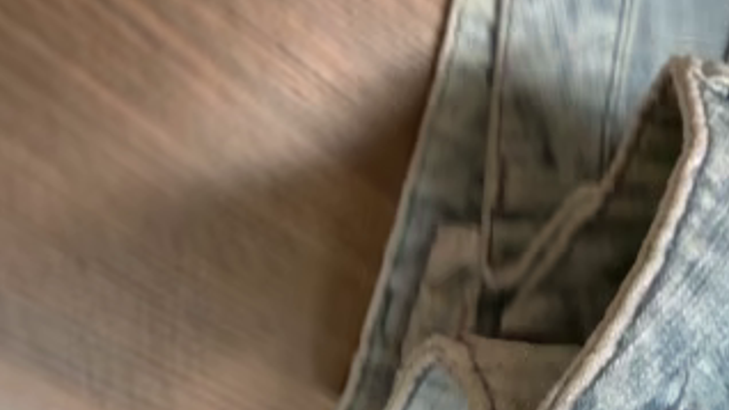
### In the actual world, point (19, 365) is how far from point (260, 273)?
5.9 centimeters.

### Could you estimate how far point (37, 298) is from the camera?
19.2 centimeters.

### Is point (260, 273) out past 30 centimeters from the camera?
No.

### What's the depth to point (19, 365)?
19.4 centimeters.

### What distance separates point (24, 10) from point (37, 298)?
6.6 centimeters.

